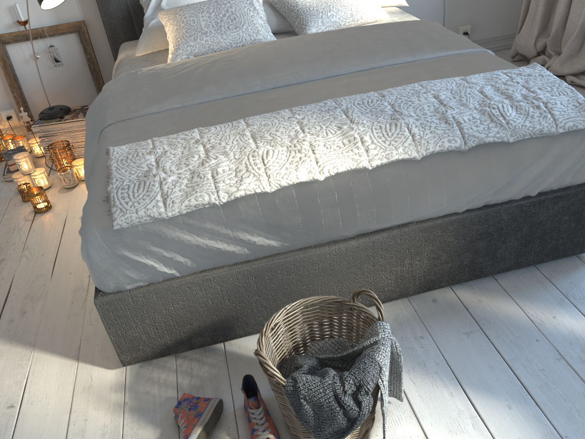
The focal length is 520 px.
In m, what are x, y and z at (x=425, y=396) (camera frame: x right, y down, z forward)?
(0.37, 0.49, 1.43)

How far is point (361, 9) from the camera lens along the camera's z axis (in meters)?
2.60

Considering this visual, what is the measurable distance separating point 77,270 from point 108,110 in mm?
653

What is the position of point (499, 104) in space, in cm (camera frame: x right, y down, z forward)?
(61, -34, 156)

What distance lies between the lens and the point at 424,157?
1.48 m

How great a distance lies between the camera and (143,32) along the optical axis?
2.67 meters

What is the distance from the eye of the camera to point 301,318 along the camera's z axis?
1403 millimetres

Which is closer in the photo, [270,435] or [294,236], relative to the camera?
[270,435]

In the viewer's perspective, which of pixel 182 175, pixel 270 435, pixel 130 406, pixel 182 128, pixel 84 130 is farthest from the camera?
pixel 84 130

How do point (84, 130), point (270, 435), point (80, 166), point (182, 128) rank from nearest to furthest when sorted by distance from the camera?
point (270, 435) < point (182, 128) < point (80, 166) < point (84, 130)

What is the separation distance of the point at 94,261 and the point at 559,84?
57.7 inches

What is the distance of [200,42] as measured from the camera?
2.41 metres

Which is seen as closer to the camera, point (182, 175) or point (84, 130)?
point (182, 175)

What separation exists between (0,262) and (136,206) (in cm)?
121

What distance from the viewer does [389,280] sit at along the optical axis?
1653 mm

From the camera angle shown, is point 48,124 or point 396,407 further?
point 48,124

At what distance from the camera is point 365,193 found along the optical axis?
145 centimetres

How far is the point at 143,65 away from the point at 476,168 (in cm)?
171

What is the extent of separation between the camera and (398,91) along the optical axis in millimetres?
1686

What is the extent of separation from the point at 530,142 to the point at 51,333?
1.68 metres

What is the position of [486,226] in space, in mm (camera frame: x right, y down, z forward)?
(602, 23, 1627)

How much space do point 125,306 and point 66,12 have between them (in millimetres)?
2256

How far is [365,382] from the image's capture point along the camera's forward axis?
1130 millimetres
